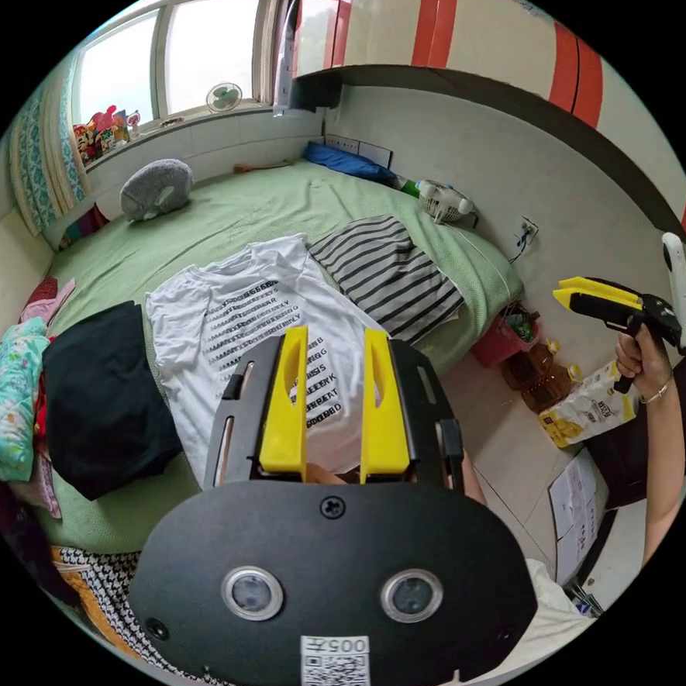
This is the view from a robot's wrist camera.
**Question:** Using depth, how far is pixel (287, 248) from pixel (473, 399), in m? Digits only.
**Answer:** 1.361

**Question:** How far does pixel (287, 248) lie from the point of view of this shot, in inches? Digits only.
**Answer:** 29.3

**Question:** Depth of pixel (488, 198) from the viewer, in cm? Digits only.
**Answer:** 102.3

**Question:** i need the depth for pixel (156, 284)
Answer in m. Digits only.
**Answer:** 0.647

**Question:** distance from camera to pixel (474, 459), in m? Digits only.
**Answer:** 1.047

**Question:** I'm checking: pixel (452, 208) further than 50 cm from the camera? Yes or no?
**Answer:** Yes.

